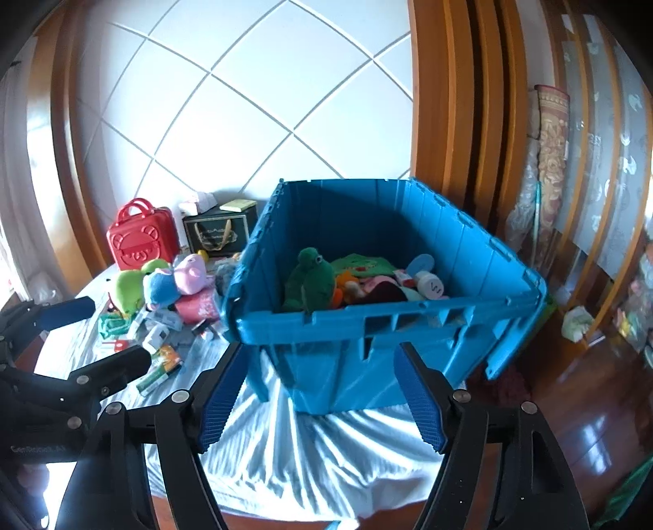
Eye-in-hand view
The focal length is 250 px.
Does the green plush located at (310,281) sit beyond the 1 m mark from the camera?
No
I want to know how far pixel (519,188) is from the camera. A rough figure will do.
It's 78 cm away.
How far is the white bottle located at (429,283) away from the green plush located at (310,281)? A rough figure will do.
Approximately 23 cm.
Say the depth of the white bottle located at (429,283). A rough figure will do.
I'd estimate 47 cm.
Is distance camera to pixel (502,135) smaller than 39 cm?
No
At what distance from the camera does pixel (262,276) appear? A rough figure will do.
The camera is 34 cm from pixel (262,276).
